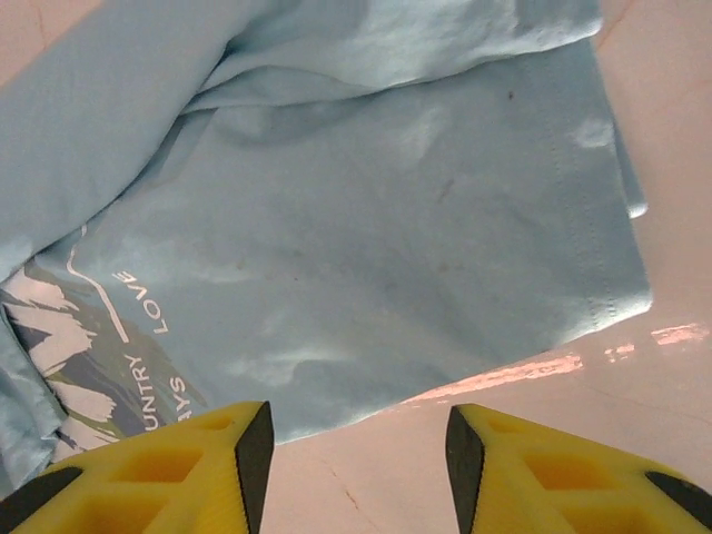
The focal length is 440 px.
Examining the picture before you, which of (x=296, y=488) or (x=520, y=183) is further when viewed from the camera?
(x=296, y=488)

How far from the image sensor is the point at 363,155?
0.20 meters

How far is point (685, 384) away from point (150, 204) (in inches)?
10.77

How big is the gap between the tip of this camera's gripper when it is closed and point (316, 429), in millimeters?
156

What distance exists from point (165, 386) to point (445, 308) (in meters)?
0.19

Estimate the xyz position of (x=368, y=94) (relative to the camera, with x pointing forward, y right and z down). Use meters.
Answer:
(0.190, 0.006, -0.075)

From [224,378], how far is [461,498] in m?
0.20

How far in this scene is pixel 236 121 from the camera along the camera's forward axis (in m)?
0.21

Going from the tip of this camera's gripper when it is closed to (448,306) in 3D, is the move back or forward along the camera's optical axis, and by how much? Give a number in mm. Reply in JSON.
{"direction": "forward", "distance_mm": 112}

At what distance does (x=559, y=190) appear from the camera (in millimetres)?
178

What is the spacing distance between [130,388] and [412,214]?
0.730 ft

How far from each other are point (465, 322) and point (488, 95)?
3.93 inches

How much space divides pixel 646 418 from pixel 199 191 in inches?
9.45

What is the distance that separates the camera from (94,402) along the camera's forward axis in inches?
11.95

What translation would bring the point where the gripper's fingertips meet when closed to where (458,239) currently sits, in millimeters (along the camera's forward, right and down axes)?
(102, 46, -46)

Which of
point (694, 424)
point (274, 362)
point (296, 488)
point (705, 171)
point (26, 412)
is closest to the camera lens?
point (705, 171)

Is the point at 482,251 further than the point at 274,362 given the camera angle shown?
No

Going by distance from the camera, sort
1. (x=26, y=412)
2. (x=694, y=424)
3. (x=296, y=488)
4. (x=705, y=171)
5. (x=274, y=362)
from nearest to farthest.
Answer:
(x=705, y=171), (x=694, y=424), (x=274, y=362), (x=296, y=488), (x=26, y=412)

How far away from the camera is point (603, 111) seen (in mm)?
165

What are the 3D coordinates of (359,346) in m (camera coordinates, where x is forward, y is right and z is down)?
(0.227, 0.003, 0.041)

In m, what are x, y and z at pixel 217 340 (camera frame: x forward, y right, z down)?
(0.253, -0.079, 0.043)

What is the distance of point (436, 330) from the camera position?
21.1 centimetres

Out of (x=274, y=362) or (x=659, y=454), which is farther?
(x=274, y=362)

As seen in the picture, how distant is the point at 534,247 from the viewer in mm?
187

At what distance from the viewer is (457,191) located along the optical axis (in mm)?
190

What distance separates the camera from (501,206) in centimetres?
18.6

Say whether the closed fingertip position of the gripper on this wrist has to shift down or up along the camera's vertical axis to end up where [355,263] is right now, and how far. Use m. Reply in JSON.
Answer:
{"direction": "up", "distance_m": 0.036}
